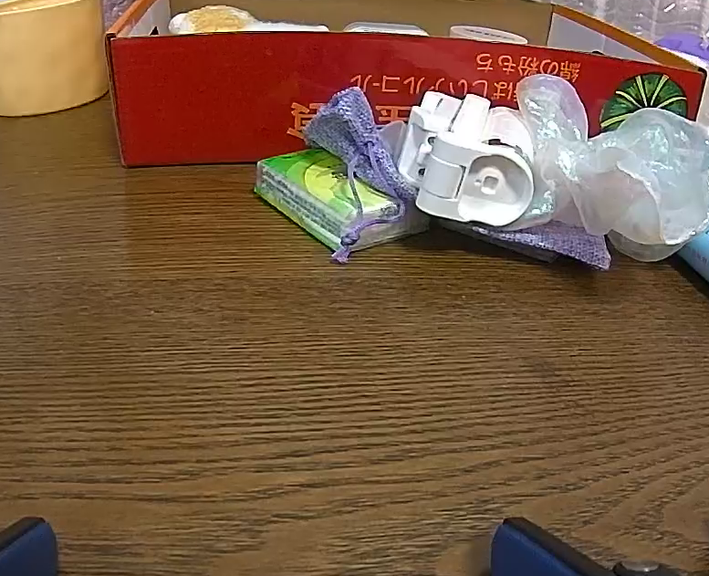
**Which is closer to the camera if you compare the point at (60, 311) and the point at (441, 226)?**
I'd say the point at (60, 311).

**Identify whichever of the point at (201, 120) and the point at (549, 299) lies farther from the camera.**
The point at (201, 120), by depth.

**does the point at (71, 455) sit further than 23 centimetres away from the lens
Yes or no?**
No.

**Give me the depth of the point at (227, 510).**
The point at (227, 510) sits about 15.9 centimetres away.

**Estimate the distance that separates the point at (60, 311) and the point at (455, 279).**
Approximately 14.5 centimetres.

